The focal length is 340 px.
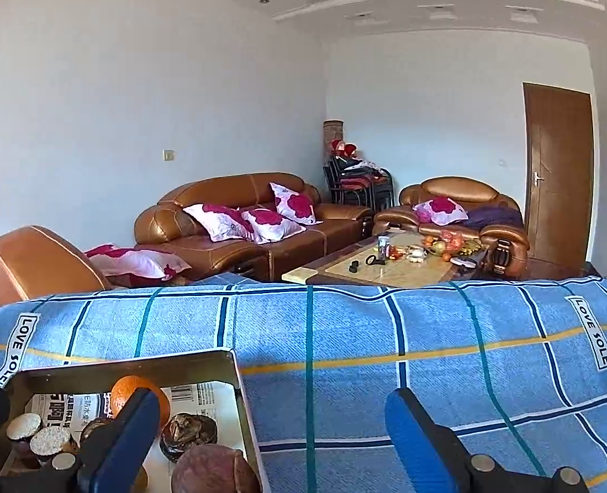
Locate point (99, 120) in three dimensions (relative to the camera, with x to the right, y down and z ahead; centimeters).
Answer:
(-140.5, -96.2, 199.0)

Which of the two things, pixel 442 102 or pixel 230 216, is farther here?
pixel 442 102

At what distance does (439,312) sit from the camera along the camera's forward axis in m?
0.292

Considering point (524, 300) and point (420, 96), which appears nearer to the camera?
point (524, 300)

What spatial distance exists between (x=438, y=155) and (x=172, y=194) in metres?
2.991

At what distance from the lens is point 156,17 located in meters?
2.207

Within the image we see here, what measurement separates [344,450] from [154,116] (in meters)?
2.745

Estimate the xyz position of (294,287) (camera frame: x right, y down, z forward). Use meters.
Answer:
(-0.009, 0.039, 0.322)

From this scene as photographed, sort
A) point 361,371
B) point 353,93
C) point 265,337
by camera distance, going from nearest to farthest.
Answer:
1. point 361,371
2. point 265,337
3. point 353,93

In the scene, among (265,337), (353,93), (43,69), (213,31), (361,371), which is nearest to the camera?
(361,371)

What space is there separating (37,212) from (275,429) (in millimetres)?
2264

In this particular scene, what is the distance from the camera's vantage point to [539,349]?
25.5 centimetres

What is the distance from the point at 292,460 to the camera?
0.187 m

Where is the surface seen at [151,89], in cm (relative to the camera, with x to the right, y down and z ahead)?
(-115.1, -130.3, 231.0)

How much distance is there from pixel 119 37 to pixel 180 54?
606mm

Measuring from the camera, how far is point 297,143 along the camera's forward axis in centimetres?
386.4

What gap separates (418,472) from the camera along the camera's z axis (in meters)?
0.077

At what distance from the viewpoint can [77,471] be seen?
5.4 centimetres

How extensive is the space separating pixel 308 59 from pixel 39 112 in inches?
129.99

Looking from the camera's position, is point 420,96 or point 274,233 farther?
point 420,96

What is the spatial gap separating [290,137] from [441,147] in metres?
1.773

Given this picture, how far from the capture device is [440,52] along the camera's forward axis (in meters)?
3.452

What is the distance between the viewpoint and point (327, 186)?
4.206 m
